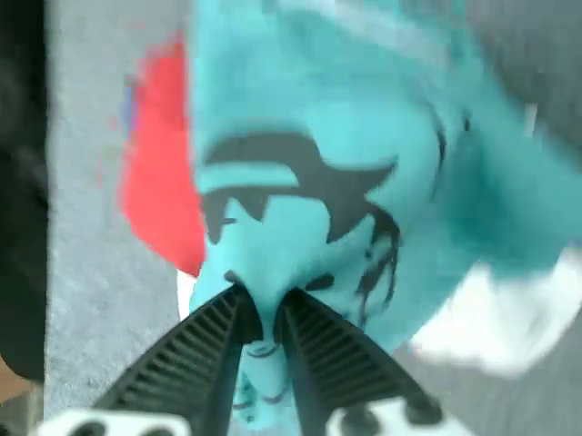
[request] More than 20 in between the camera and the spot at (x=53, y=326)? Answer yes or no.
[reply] No
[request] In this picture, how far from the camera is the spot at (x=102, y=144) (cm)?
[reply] ~35.0 cm
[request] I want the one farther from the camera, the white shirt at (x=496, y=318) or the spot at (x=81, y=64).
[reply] The spot at (x=81, y=64)
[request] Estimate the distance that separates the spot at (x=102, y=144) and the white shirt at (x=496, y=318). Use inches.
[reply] ~12.7 in
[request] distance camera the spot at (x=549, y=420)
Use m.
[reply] ~0.242 m
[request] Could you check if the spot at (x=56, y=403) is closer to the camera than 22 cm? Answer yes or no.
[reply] No
